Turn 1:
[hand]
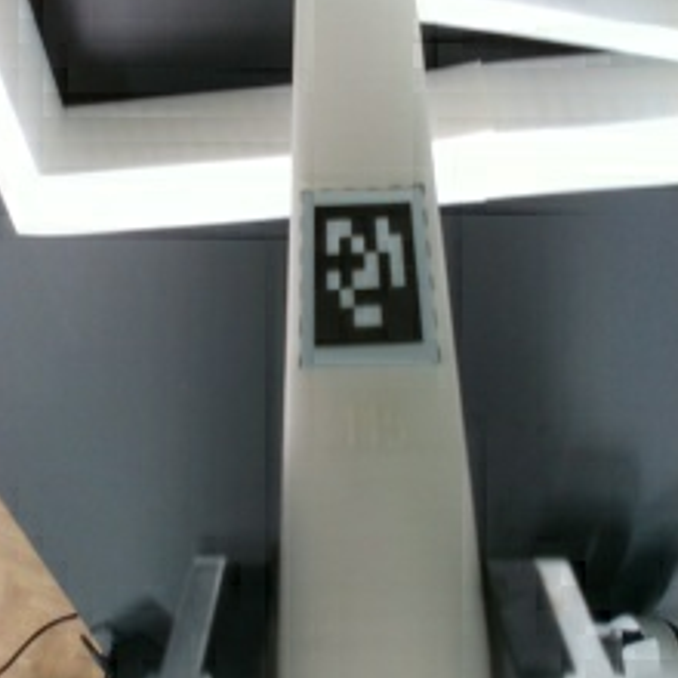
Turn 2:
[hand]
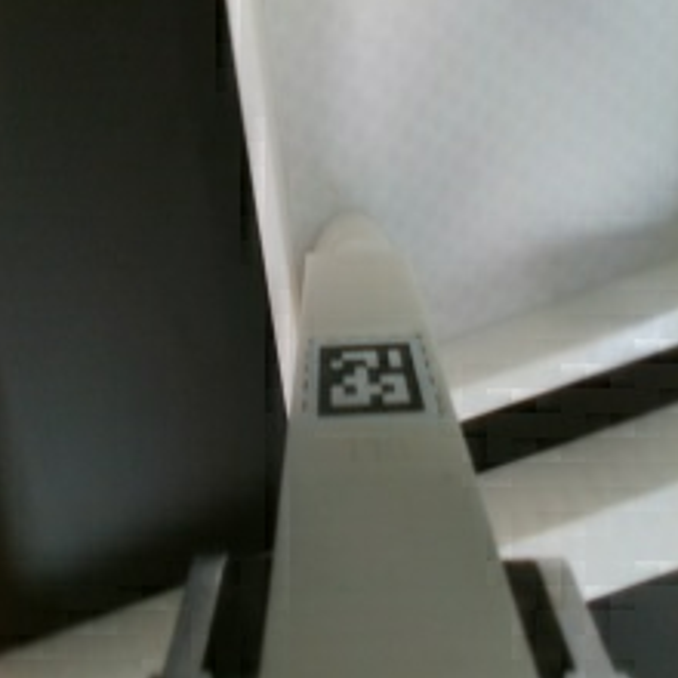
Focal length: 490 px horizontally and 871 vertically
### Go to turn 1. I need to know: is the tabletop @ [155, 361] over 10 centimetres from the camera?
yes

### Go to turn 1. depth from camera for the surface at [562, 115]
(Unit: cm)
21.3 centimetres

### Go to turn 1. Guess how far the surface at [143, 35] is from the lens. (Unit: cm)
22.6 centimetres

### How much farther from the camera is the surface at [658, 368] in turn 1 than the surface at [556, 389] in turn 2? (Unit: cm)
13.4 centimetres

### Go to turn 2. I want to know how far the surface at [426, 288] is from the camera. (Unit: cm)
18.2 centimetres

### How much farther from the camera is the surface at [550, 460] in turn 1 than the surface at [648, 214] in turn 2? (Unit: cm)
19.7 centimetres

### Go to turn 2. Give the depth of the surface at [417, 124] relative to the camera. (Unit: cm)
17.0 centimetres

